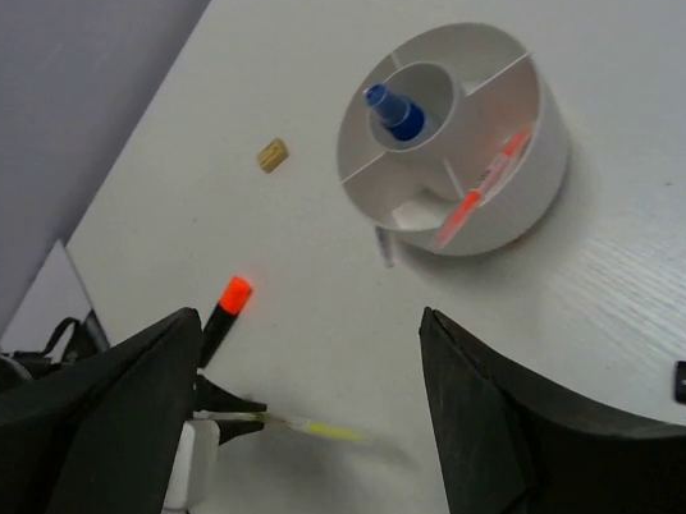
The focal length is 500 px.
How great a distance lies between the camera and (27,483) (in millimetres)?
64

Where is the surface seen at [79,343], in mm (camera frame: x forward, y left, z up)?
(688, 369, -121)

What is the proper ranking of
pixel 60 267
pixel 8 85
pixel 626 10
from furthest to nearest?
pixel 60 267 > pixel 8 85 > pixel 626 10

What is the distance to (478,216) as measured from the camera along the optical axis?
306 millimetres

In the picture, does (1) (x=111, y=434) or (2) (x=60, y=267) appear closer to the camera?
(1) (x=111, y=434)

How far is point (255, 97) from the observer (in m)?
0.605

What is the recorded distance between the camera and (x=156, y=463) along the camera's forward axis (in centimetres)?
11.1

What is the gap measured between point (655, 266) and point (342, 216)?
0.260 metres

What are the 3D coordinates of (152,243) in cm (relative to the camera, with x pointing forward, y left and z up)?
(65.6, 25.1, 1.8)

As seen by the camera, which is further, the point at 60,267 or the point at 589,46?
the point at 60,267

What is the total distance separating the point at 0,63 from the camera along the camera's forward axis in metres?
0.649

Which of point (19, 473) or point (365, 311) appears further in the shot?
point (365, 311)

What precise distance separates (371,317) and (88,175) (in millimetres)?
596

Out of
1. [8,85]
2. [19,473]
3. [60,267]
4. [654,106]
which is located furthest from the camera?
[60,267]

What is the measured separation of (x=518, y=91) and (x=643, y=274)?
0.142m

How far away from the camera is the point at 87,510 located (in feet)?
0.262

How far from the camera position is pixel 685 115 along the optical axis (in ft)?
1.091

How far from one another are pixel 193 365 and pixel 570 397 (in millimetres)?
99

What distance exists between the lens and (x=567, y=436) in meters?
0.060

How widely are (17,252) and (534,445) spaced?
912mm

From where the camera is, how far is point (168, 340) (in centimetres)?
11.9

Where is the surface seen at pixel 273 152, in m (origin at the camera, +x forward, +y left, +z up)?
(0.542, 0.075, 0.112)

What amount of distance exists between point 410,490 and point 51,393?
1.123ft
